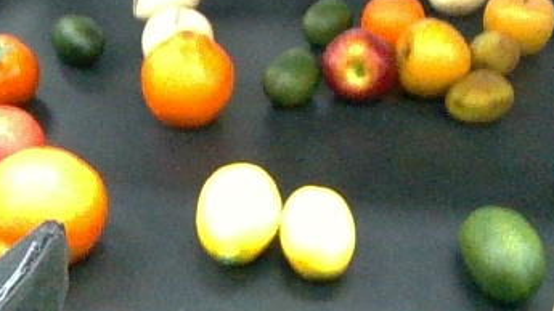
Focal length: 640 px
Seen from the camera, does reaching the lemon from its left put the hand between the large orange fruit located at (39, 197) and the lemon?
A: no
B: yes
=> B
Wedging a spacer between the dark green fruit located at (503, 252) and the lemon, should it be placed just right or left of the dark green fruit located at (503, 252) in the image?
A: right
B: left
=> B
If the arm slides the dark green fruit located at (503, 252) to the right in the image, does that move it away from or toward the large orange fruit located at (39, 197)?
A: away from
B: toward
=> A
